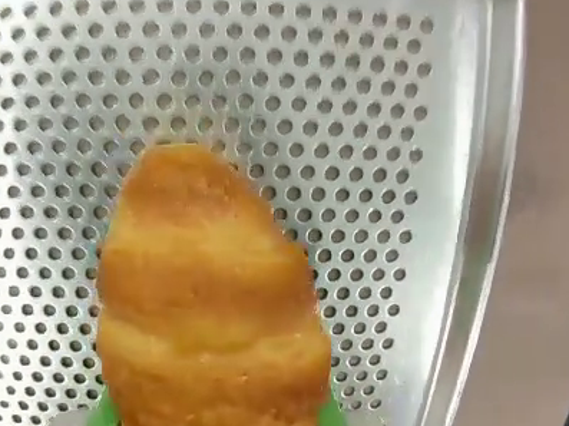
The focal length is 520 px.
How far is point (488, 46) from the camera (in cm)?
14.7
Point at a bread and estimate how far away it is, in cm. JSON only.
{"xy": [214, 347], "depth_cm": 9.7}
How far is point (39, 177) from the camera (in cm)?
15.7
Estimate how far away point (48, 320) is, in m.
0.174
